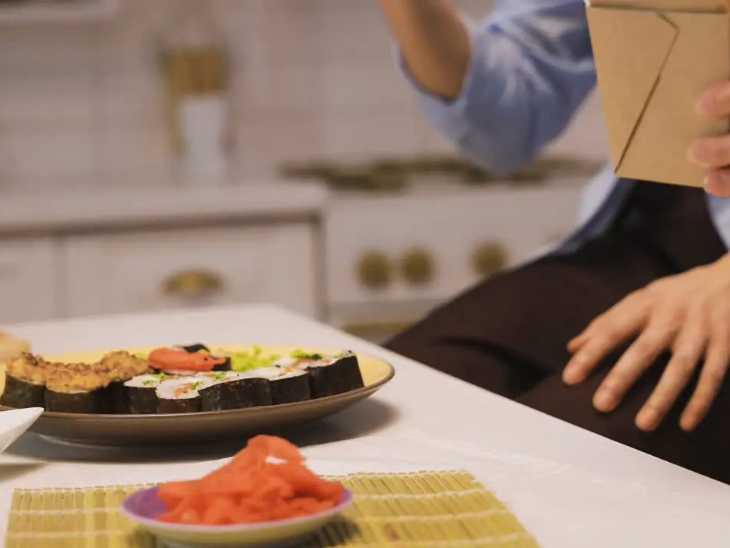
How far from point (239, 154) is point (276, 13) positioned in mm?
364

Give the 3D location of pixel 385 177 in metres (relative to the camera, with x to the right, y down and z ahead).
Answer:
(0.04, -0.21, 2.47)

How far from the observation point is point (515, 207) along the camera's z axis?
8.26 ft

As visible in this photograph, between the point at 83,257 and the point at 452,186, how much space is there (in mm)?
799

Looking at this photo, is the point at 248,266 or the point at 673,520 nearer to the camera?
the point at 673,520

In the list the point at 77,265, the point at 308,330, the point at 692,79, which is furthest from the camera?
the point at 77,265

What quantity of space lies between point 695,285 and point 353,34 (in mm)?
1958

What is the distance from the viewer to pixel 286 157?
115 inches

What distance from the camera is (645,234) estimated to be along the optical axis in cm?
136

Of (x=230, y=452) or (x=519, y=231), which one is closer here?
(x=230, y=452)

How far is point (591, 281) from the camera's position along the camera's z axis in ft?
4.27

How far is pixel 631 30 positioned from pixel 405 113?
2.26 meters

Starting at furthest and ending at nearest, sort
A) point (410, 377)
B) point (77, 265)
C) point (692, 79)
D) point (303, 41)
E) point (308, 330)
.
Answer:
point (303, 41)
point (77, 265)
point (308, 330)
point (410, 377)
point (692, 79)

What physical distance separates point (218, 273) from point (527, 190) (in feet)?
2.28

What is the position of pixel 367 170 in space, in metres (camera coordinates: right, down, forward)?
(0.01, -0.24, 2.66)

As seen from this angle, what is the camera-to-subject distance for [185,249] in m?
2.42

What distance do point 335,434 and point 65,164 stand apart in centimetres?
218

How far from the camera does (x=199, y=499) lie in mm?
563

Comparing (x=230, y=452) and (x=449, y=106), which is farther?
(x=449, y=106)

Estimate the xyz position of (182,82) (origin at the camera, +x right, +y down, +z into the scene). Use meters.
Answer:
(-0.44, -0.46, 2.78)

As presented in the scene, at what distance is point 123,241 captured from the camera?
2395mm

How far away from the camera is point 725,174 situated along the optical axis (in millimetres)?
773

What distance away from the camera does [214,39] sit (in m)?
2.84
